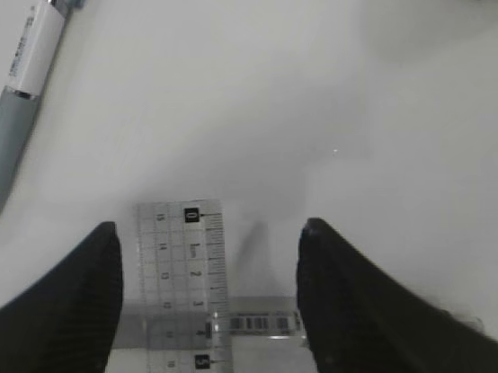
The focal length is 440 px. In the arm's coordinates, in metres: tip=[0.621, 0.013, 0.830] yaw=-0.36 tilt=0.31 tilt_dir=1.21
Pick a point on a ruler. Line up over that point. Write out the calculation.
Ruler: at (183, 288)
Where the gripper would land: (206, 200)
Offset right in the image ≈ -0.007 m
Offset up in the image ≈ -0.032 m
Image right, in the arm's axes = (cos(yaw), sin(yaw)) = (cos(-0.36), sin(-0.36)) = (0.936, -0.352)
Image up, in the arm's axes = (-sin(yaw), cos(yaw)) = (0.352, 0.936)
Move = offset right * image right + offset up * image up = -0.007 * (0.936, -0.352) + (-0.032) * (0.352, 0.936) = (-0.018, -0.027) m
New position = tip + move = (0.621, 0.013) + (-0.018, -0.027) = (0.603, -0.014) m
Distance to move = sqrt((-0.018)^2 + (-0.027)^2) = 0.032 m
Already lined up (within 0.02 m)? 0.032 >= 0.02, so no
